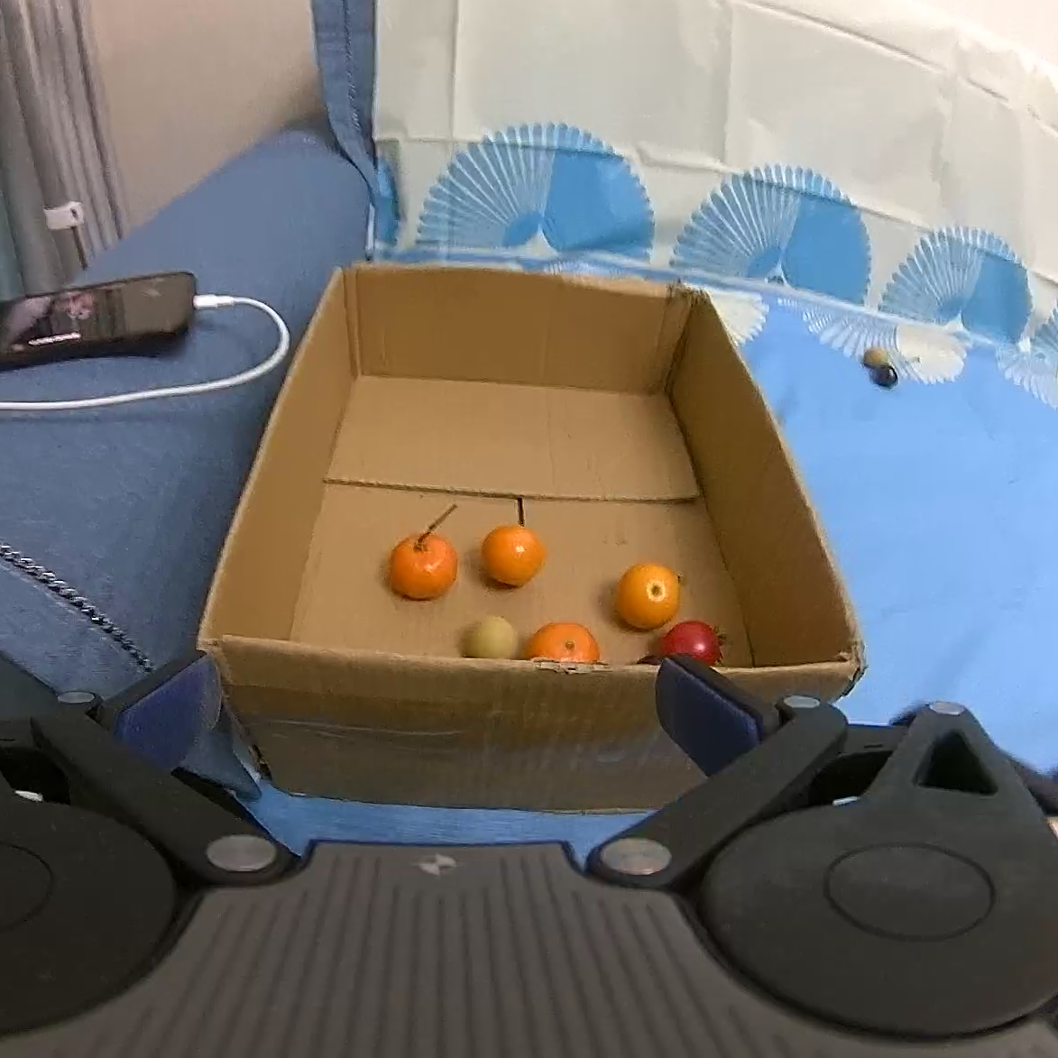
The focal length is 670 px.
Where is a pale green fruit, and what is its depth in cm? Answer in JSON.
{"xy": [492, 638], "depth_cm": 35.8}
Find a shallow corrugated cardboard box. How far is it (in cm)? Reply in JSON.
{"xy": [531, 470], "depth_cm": 47.7}
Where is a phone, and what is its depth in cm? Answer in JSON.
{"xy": [78, 323], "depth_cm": 34.7}
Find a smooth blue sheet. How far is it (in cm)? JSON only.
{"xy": [983, 525], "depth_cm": 46.3}
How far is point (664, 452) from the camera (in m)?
0.486
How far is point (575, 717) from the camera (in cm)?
26.0
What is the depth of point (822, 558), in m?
0.283
